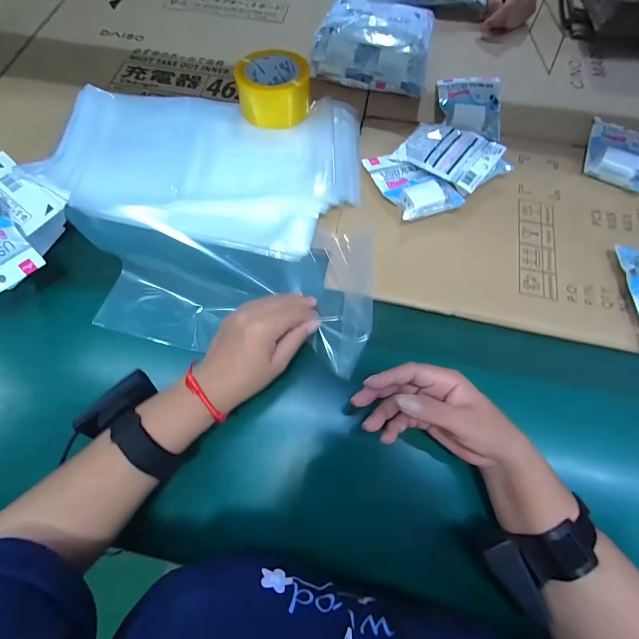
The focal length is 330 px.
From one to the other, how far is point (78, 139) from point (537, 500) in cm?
70.5

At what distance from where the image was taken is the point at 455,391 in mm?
300

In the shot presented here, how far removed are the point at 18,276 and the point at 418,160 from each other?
1.747 ft

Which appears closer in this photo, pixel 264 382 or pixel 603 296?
pixel 264 382

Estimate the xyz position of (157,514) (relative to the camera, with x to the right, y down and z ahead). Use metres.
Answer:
(-0.157, 0.188, 0.325)

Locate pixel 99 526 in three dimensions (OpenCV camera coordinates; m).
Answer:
(-0.170, 0.160, 0.258)

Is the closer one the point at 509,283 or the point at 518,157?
the point at 509,283

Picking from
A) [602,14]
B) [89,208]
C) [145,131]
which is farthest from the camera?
[602,14]

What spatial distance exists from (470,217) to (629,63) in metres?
0.452

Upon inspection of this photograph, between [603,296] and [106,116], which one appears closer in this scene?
[603,296]

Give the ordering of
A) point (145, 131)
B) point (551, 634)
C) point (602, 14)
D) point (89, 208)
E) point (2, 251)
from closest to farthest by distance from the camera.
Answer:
1. point (551, 634)
2. point (2, 251)
3. point (89, 208)
4. point (145, 131)
5. point (602, 14)

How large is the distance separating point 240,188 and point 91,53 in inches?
16.37

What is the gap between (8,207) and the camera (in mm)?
410

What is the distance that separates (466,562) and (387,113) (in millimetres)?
604

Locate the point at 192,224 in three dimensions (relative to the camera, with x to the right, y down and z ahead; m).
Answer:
(-0.164, -0.123, 0.419)

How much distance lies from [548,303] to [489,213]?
14.0 cm

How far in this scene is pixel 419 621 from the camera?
0.817ft

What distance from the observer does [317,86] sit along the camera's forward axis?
537 millimetres

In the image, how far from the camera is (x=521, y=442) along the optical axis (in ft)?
0.989

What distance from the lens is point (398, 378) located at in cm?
29.4

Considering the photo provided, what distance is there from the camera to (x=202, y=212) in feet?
1.405

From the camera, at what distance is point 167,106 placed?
0.505m

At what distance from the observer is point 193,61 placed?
554 mm
